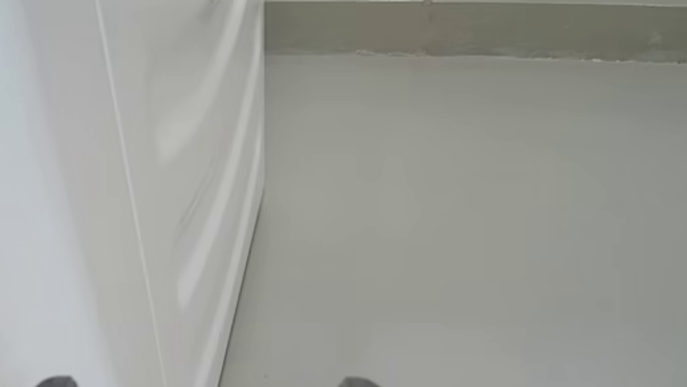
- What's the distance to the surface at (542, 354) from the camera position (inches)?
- The surface at (542, 354) lies at roughly 23.3 inches from the camera.
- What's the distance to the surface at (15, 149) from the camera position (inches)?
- The surface at (15, 149) lies at roughly 7.2 inches from the camera.
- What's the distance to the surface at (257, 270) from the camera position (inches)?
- The surface at (257, 270) lies at roughly 25.5 inches from the camera.
